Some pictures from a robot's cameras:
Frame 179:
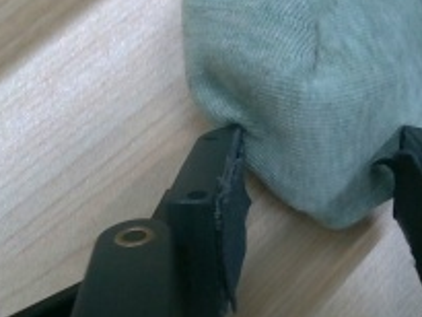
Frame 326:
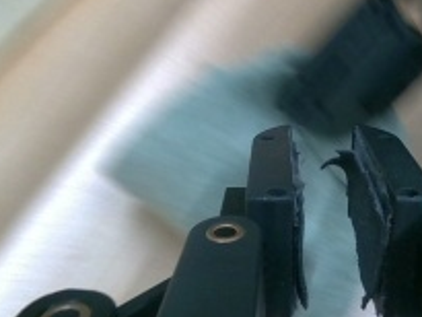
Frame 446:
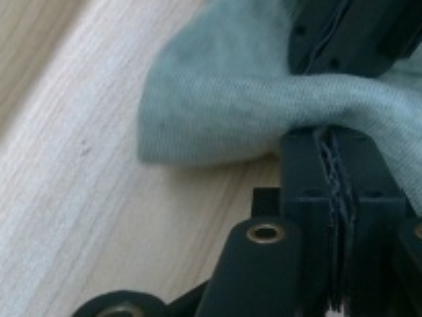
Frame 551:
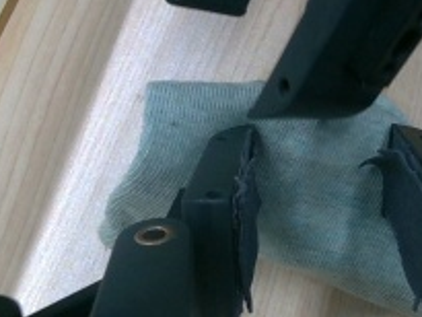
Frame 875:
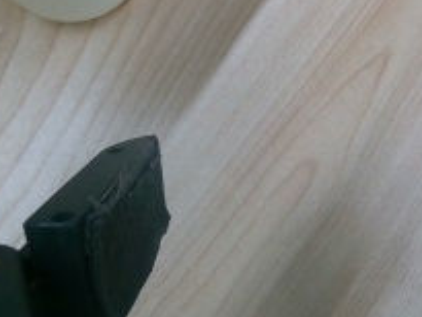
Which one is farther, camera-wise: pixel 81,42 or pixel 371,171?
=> pixel 81,42
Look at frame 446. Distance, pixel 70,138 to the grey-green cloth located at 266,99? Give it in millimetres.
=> 65
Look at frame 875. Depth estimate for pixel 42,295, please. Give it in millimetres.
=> 78
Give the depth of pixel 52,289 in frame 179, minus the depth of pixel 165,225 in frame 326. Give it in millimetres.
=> -50
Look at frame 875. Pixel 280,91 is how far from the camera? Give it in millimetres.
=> 160
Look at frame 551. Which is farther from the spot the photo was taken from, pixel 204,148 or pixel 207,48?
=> pixel 207,48
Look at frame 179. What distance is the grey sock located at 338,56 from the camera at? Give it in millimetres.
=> 84
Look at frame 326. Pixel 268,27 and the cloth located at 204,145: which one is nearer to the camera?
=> cloth located at 204,145
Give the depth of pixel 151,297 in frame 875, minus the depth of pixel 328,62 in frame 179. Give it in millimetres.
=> 71
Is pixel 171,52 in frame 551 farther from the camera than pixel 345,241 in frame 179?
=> Yes.
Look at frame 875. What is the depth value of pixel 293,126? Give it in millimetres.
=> 157
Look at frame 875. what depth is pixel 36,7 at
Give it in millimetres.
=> 161
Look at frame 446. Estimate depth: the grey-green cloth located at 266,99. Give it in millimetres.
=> 88
